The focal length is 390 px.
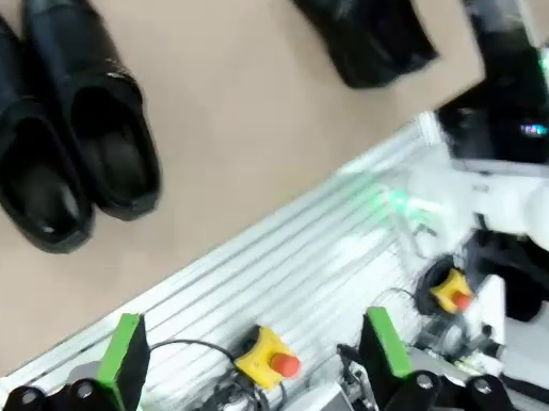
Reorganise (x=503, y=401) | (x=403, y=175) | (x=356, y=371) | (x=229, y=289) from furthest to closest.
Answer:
(x=403, y=175) > (x=356, y=371) > (x=229, y=289) > (x=503, y=401)

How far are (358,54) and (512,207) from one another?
1.310 feet

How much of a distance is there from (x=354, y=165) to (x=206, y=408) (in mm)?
511

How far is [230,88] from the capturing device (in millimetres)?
435

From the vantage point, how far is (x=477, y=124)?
221.0cm

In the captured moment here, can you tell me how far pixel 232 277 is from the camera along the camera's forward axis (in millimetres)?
608

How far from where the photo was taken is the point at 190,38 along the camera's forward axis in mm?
403

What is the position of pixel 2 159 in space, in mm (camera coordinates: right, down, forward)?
(-210, -37, 247)

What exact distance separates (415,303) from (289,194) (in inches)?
21.50

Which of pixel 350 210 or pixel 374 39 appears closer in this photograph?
pixel 374 39

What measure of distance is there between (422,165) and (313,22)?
17.37 inches

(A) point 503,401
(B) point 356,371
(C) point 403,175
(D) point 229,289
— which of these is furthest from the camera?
(C) point 403,175

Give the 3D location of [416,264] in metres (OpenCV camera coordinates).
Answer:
(0.321, 0.132, 0.828)

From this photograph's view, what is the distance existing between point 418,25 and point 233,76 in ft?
0.913

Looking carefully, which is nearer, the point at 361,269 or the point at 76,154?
the point at 76,154

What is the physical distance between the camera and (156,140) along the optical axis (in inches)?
15.53

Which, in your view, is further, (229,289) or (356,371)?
(356,371)

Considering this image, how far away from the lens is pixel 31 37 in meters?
0.276

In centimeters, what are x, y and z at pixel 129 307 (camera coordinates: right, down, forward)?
(-21.0, 14.8, 52.2)

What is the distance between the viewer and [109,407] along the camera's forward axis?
84 millimetres

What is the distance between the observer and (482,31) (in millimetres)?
2200

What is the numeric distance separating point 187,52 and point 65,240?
246 millimetres

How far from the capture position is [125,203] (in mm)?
294
